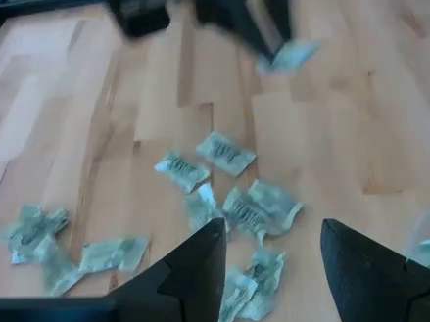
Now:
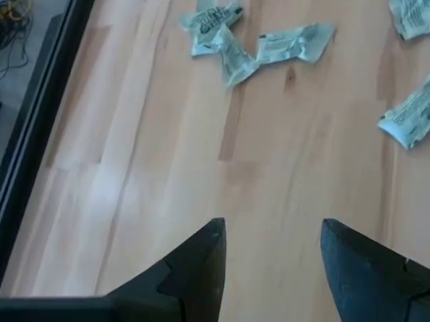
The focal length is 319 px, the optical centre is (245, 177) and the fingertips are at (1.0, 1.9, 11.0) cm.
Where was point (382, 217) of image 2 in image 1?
out of view
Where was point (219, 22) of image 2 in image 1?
[43, 232]
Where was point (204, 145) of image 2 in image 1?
out of view
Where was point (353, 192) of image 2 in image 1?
out of view
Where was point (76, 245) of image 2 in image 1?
out of view
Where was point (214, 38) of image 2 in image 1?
[35, 249]
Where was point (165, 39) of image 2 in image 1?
out of view
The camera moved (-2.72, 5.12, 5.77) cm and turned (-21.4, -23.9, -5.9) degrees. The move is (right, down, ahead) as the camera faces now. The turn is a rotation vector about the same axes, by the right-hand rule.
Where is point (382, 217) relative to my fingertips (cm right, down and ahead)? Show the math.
Same point in image 1: out of view, so can't triangulate
Depth by eye ≈ 18.1 cm
Right of the camera = (x − centre x) × depth / focal length = (382 − 245) × 18.1 / 319 = 7.8 cm
Down from the camera = (y − centre y) × depth / focal length = (217 − 177) × 18.1 / 319 = 2.3 cm
From the fingertips = (right, down, depth) − fingertips = (7.8, 2.3, 18.1) − (1.0, 1.9, 11.0) = (6.8, 0.4, 7.1) cm
If I closed now, would that point be between the fingertips? no
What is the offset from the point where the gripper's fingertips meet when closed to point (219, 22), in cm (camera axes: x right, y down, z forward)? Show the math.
Same point in image 1: (43, 232)
Lens distortion: small
Without the rotation = (43, 232) rotated by (21.4, 23.9, 5.9) degrees = (199, 99)
Disparity in y = 99 − 22 = 77 px
Pixels from centre = 99 − 177 = -78 px
Depth = (focal length × move down − pixels from centre × move ahead) / disparity = (319 × 5.12 − (-78) × 5.77) / 77 = (1633.28 − (-450.06)) / 77 = 2083.34 / 77 = 27.1 cm
Right of the camera ≈ -2.2 cm
Down from the camera ≈ -13.3 cm
From the fingertips = (right, down, depth) − fingertips = (-2.2, -13.3, 27.1) − (1.0, 1.9, 11.0) = (-3.2, -15.2, 16.1) cm
If I closed now, would that point be between the fingertips? no
